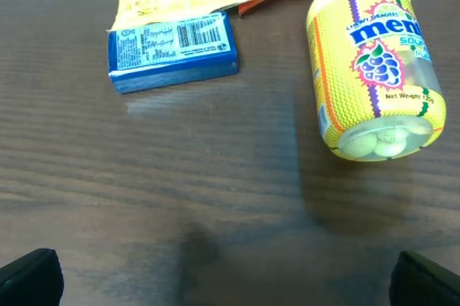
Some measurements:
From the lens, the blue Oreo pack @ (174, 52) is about 214 millimeters away.
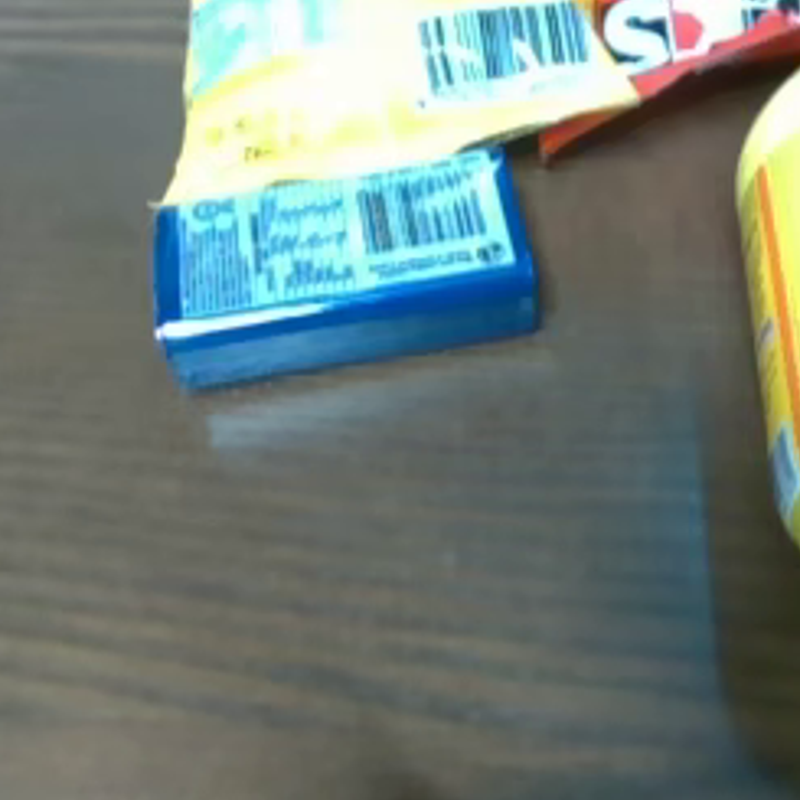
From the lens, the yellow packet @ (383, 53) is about 235 millimeters away.
